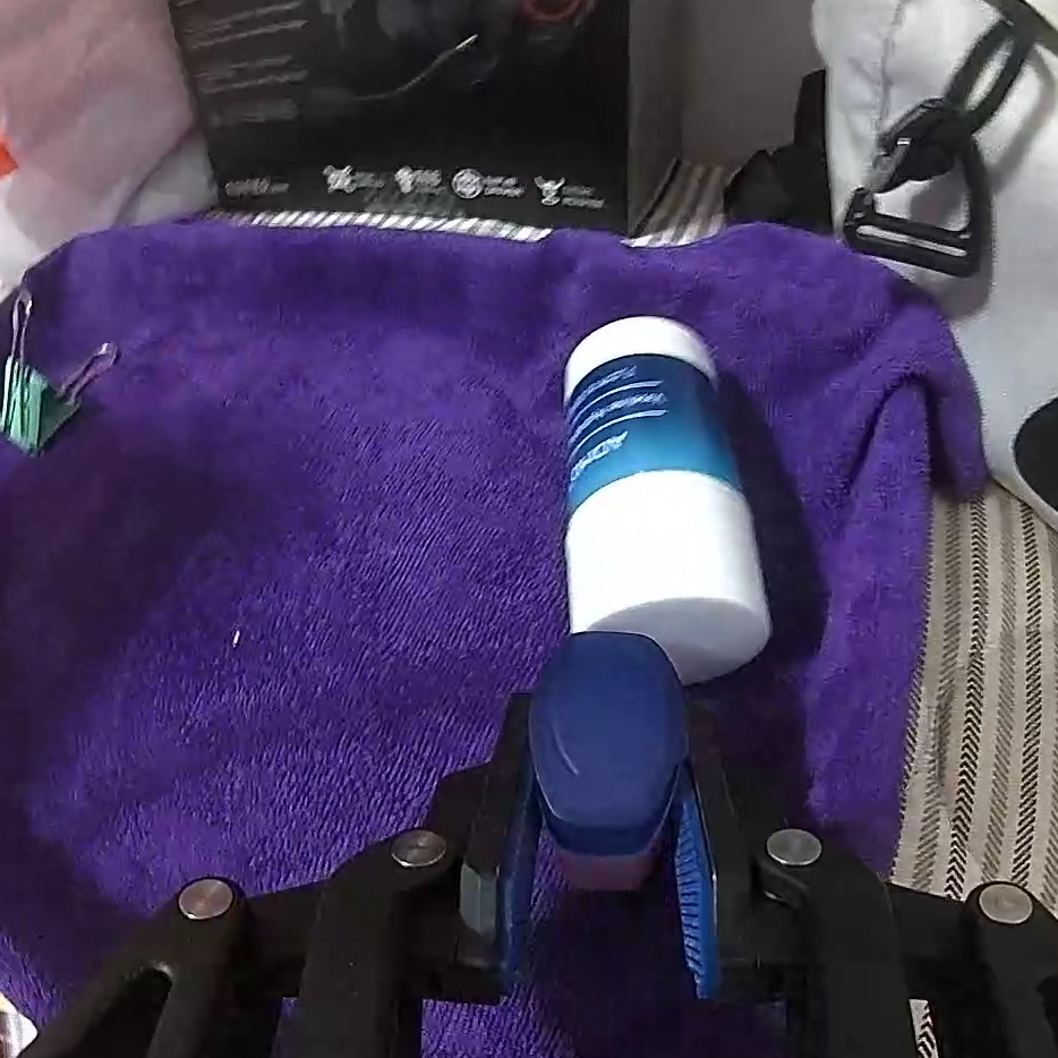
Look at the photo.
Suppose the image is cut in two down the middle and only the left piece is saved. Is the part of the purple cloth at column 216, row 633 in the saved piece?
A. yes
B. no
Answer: A
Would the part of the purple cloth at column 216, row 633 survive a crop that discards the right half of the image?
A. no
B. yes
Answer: B
